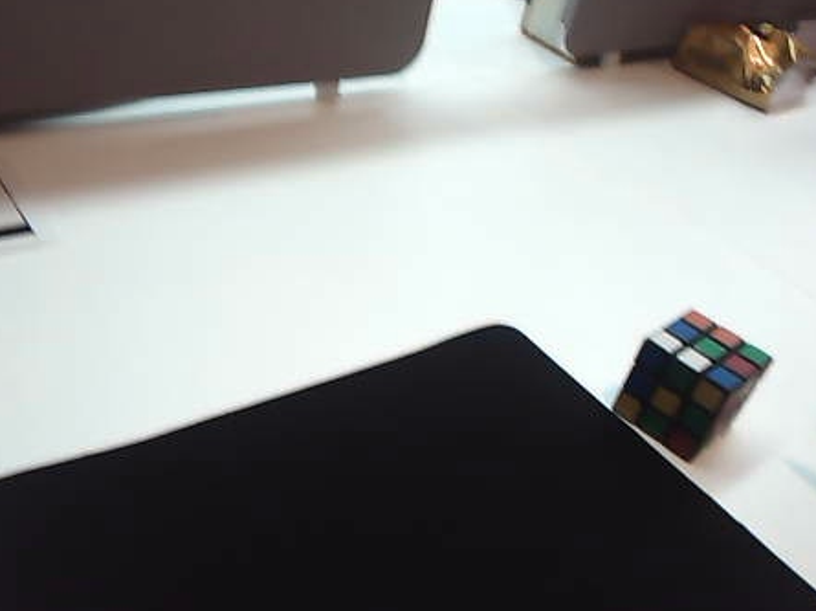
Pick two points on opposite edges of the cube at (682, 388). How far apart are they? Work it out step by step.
Real span ≈ 7.9 cm
Edge pixels: (651, 435), (724, 327)
Apparent span = √((724 − 651)² + (435 − 327)²) = 130 px
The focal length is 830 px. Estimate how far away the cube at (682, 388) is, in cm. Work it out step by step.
Depth = focal length × real span ÷ apparent span = 830 × 7.9 ÷ 130 = 50.4 cm
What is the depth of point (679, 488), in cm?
47.5
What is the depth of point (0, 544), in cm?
37.5
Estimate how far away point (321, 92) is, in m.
0.800
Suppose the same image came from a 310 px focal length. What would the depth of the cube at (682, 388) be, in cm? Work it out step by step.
Depth = focal length × real span ÷ apparent span = 310 × 7.9 ÷ 130 = 18.8 cm
